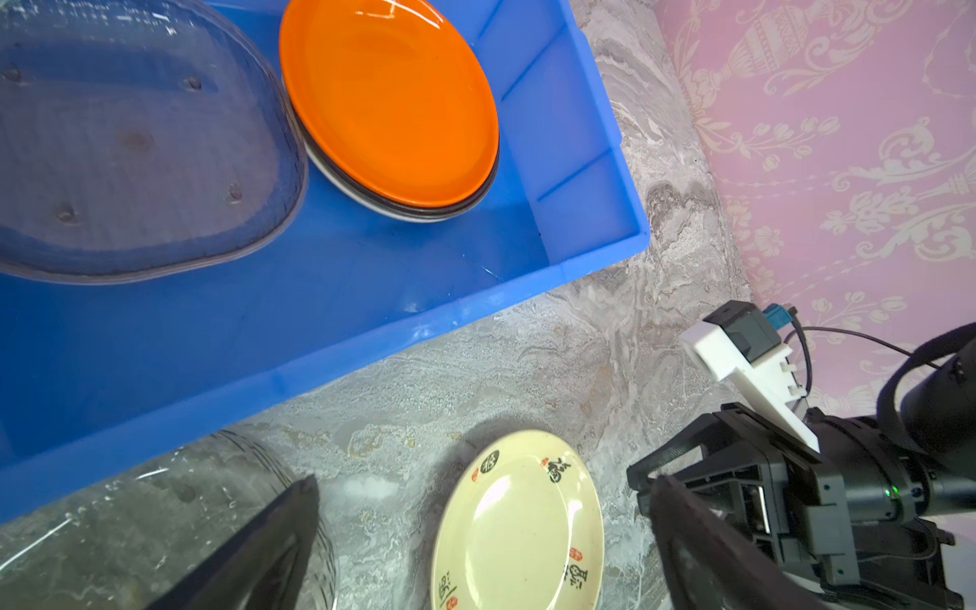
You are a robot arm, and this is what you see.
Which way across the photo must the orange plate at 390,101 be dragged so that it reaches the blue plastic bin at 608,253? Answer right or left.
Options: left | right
right

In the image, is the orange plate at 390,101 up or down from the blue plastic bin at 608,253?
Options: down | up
up

